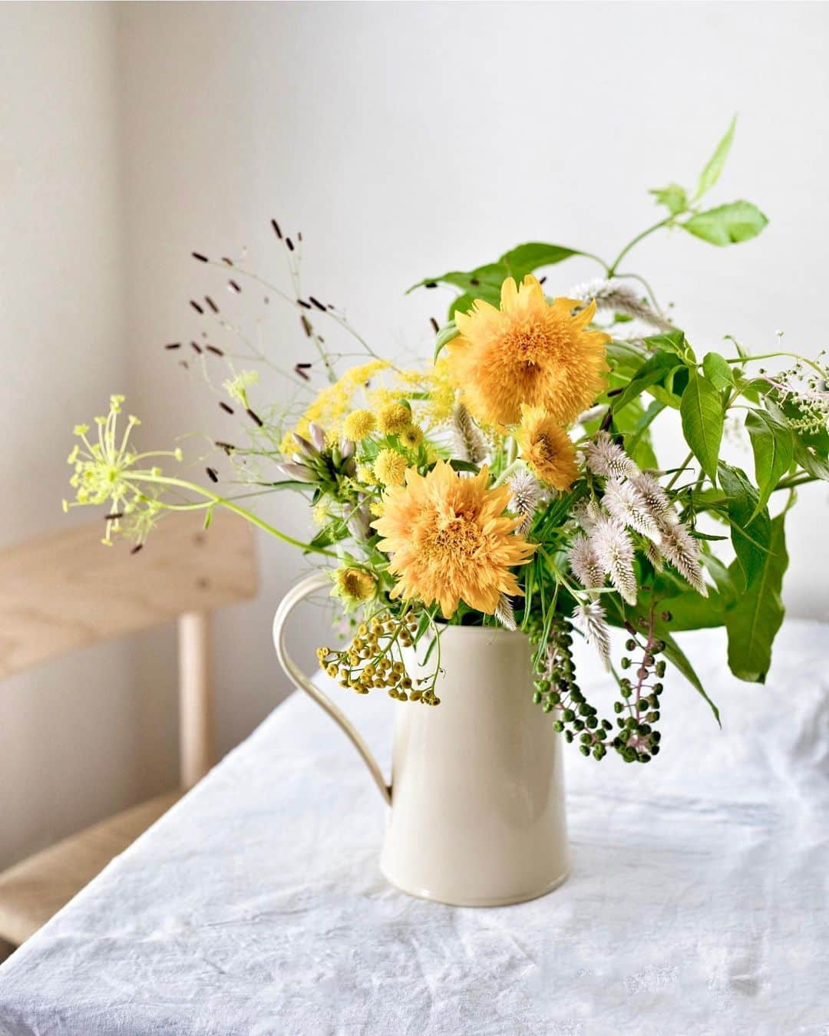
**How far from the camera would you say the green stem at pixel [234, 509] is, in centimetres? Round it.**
99

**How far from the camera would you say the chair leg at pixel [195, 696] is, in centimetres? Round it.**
179

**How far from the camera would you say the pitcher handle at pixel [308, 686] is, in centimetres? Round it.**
105

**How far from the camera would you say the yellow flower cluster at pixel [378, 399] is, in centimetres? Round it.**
97

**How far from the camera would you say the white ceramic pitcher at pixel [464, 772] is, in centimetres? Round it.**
102

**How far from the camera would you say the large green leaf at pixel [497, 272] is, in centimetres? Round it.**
120

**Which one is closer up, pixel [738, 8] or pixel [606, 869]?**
pixel [606, 869]

